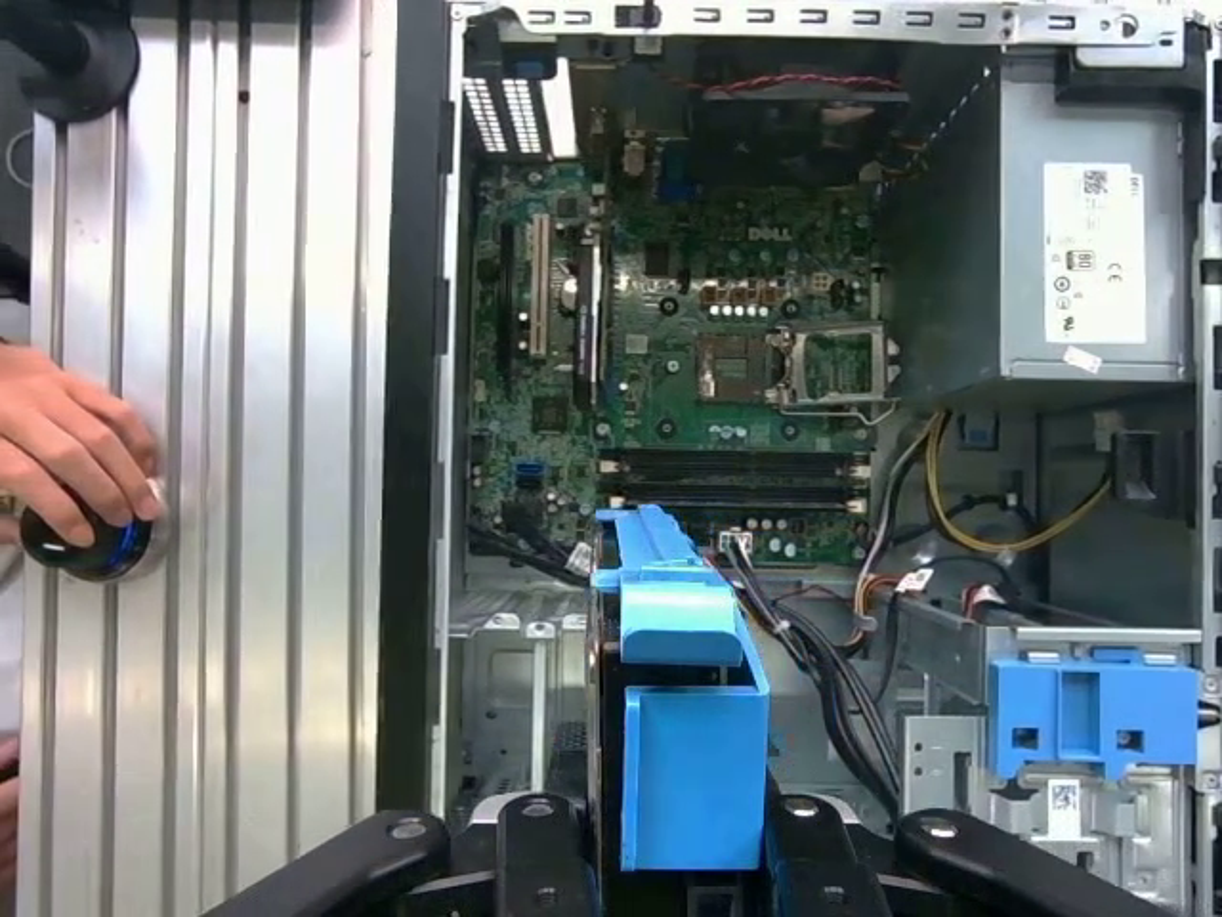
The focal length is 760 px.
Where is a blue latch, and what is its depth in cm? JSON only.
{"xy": [1110, 711], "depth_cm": 30.3}
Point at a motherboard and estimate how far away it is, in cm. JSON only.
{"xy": [680, 344], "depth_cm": 46.5}
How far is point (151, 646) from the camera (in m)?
0.481
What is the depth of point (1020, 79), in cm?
32.5
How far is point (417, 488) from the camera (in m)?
0.307
